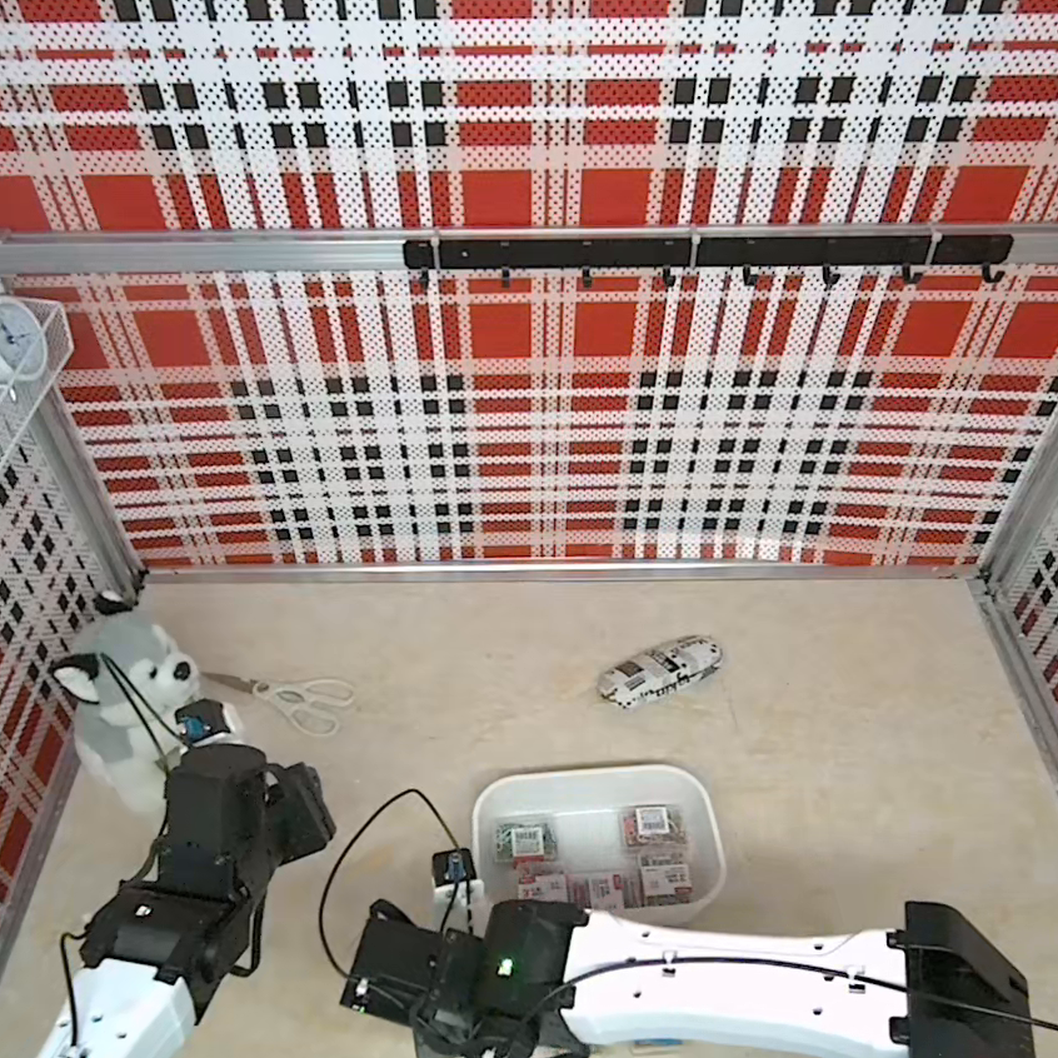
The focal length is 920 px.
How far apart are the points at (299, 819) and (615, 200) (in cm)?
65.9
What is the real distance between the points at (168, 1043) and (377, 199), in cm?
76.5
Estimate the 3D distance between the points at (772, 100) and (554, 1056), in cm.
81.7
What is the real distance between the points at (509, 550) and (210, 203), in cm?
56.4
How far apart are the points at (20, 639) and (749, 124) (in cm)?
93.0
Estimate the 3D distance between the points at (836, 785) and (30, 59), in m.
1.05
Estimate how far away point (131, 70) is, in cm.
80.3
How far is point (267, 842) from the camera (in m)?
0.69
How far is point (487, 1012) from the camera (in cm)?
52.1
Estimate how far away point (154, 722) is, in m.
0.69
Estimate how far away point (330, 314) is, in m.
0.99
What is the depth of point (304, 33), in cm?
78.4
